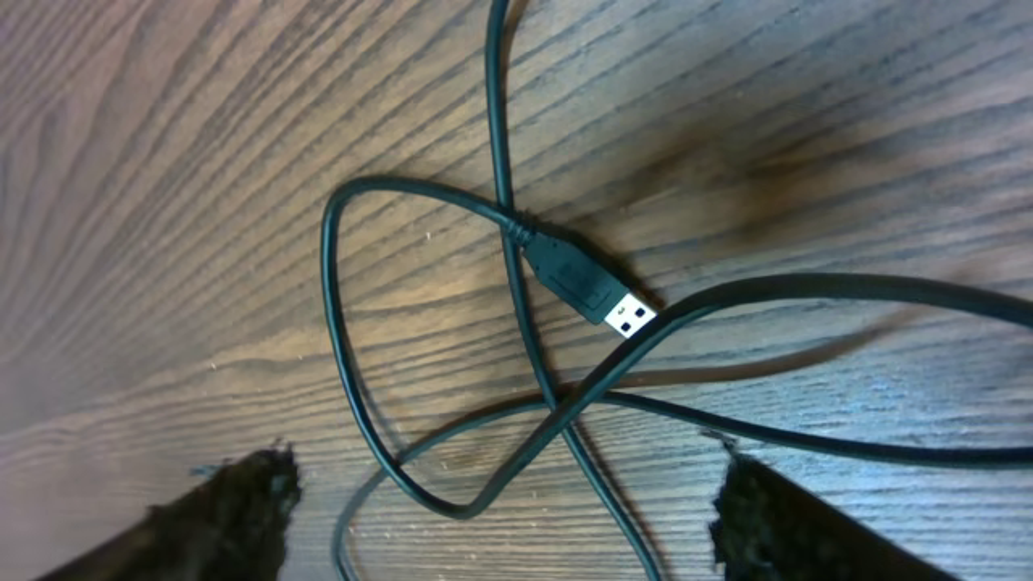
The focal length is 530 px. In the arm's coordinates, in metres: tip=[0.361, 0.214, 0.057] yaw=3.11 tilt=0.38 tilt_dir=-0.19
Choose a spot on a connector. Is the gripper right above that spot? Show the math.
Connector: at (578, 276)
Spot straight below the gripper: (595, 333)
Offset right in the image ≈ -0.005 m
Offset up in the image ≈ 0.019 m
Image right, in the arm's axes = (cos(yaw), sin(yaw)) = (cos(3.11), sin(3.11)) = (-1.000, 0.032)
Image up, in the arm's axes = (-sin(yaw), cos(yaw)) = (-0.032, -1.000)
Move = offset right · image right + offset up · image up = -0.005 · (-1.000, 0.032) + 0.019 · (-0.032, -1.000) = (0.004, -0.019) m
Target = tip + move = (0.361, 0.214) + (0.004, -0.019) = (0.365, 0.195) m
Length of the move = √(0.004² + (-0.019)²) = 0.019 m
Lined up (within 0.02 m)? 0.019 < 0.02, so yes
